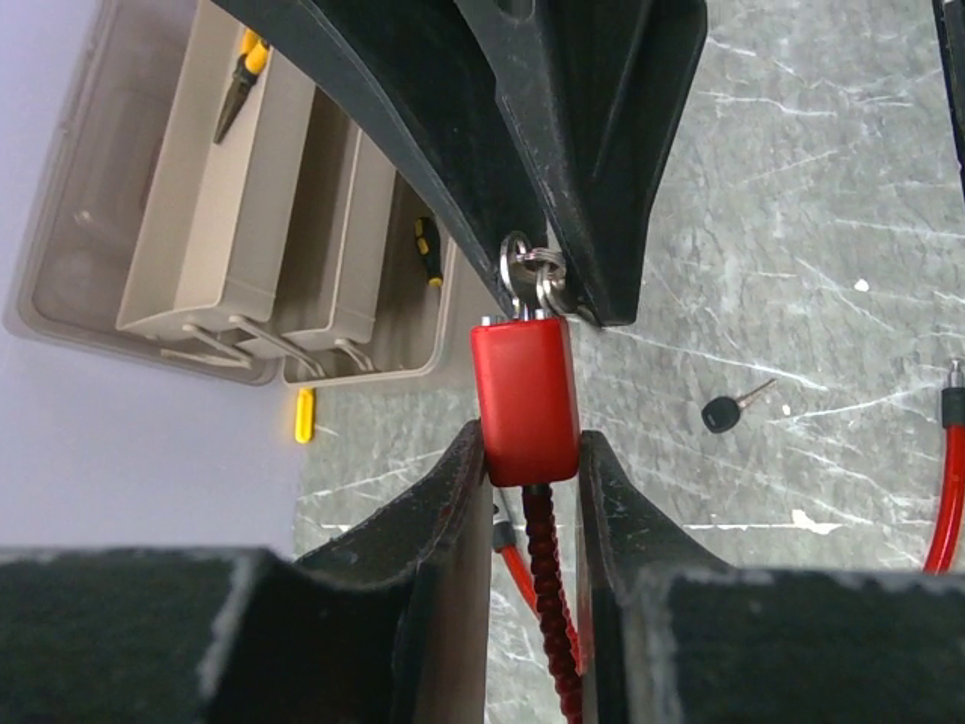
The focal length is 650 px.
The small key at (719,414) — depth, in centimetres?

51.0 cm.

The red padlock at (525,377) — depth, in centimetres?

12.0 cm.

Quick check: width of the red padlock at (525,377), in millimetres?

It's about 18 mm across.

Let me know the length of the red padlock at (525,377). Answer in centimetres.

It measures roughly 3.0 cm.

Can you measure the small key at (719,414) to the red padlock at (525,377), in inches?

Close to 16.2 in.

